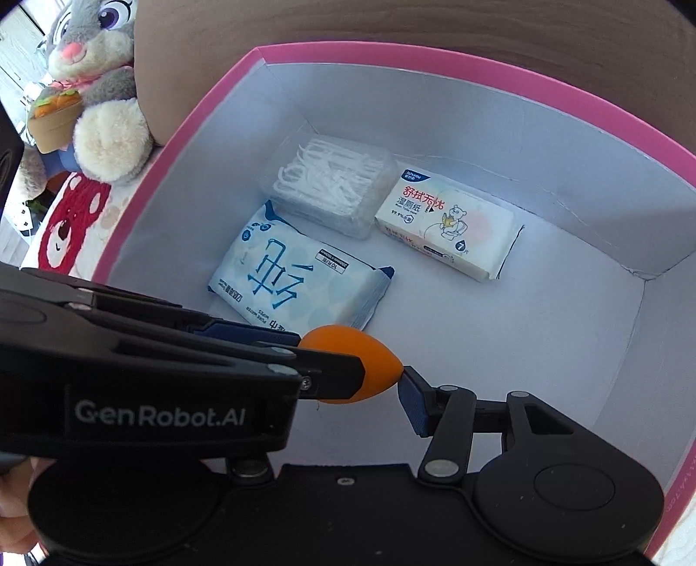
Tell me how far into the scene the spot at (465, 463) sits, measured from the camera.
Depth: 5.6 cm.
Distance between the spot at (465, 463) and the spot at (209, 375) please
About 5.4 cm, straight-line.
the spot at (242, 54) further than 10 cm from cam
yep
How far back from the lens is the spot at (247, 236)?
The depth is 21.8 cm.
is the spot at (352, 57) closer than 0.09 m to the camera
nope
